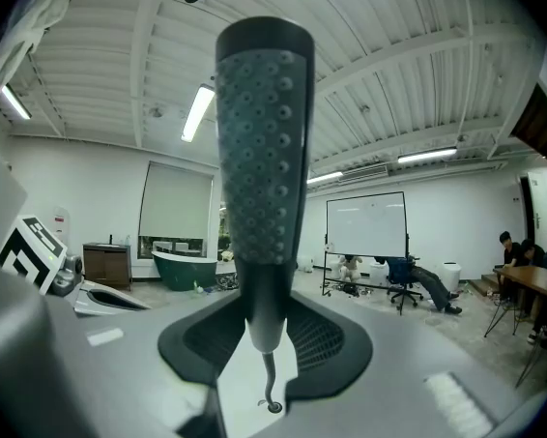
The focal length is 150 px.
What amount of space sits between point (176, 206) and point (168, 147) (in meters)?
1.227

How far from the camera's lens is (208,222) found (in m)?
3.149

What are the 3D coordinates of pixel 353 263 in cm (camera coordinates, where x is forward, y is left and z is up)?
(279.0, -167.8, -92.9)

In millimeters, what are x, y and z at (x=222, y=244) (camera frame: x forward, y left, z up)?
(3463, 1257, -625)

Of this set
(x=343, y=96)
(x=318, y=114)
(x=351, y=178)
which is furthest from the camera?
(x=351, y=178)

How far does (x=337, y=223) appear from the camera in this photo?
2137 millimetres

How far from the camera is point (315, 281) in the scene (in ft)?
10.279

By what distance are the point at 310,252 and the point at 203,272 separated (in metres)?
3.287

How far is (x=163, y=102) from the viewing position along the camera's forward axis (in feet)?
4.375

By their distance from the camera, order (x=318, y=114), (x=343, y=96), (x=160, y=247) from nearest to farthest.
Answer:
(x=343, y=96) → (x=318, y=114) → (x=160, y=247)

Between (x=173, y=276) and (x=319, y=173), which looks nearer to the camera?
(x=173, y=276)

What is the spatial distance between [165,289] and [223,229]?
187.3 centimetres

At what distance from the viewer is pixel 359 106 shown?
4.955ft

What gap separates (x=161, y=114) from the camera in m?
1.255

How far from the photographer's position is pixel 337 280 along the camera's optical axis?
6.831 feet

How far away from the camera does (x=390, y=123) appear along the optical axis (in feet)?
5.436

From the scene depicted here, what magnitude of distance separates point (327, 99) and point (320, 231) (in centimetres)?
354.5

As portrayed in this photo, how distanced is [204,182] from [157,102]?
205.3 cm

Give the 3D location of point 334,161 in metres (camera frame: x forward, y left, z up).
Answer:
(2.773, -1.262, 1.169)

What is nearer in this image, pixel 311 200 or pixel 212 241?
pixel 212 241

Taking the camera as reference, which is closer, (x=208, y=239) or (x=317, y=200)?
(x=208, y=239)

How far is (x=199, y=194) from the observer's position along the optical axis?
10.022ft

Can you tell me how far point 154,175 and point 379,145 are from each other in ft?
14.271
